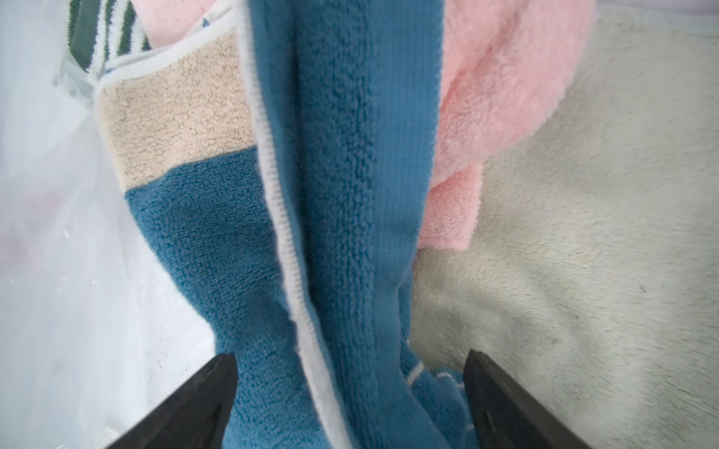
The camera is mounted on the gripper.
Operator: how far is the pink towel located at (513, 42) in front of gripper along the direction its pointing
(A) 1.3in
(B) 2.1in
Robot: A
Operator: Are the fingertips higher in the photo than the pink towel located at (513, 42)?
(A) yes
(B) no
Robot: B
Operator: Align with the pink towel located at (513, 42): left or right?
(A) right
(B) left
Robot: A
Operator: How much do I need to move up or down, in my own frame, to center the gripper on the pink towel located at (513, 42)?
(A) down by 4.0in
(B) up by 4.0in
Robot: B
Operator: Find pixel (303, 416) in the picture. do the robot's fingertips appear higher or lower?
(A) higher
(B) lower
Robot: A
